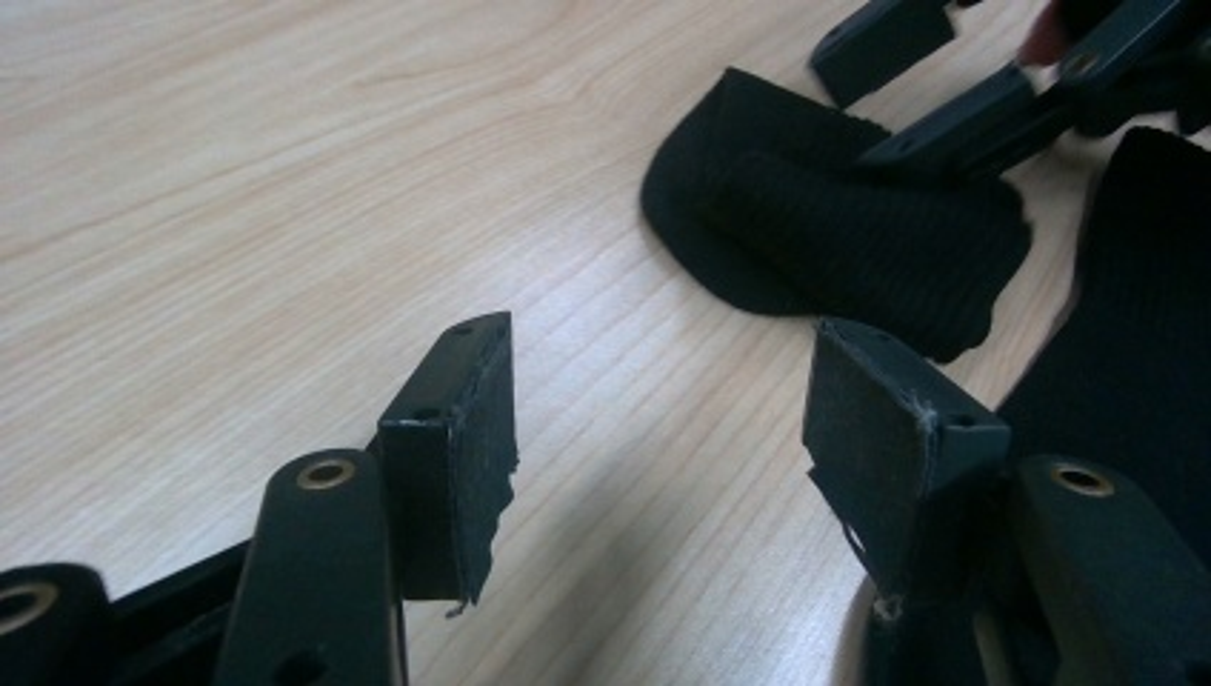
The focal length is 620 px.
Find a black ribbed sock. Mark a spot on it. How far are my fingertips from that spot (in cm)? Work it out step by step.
Where the fingertips would meet: at (658, 384), depth ≈ 11.4 cm
Black ribbed sock: at (804, 238), depth ≈ 17.0 cm
Ahead = object depth - fingertip depth = 17.0 - 11.4 = 5.6 cm
Right of the fingertips ≈ 4.5 cm
Down from the fingertips ≈ -3.6 cm
Straight-line distance = sqrt(ahead^2 + right^2 + down^2) = sqrt(5.6^2 + 4.5^2 + (-3.6)^2) = 8.0 cm
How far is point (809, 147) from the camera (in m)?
0.194
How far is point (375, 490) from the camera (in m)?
0.065
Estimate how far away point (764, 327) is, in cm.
16.7
